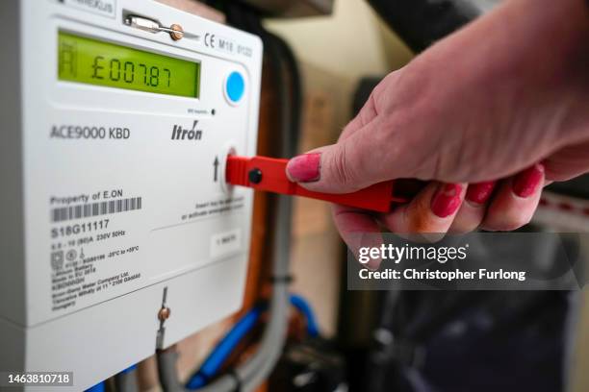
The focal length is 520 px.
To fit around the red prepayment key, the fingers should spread 0.015m.
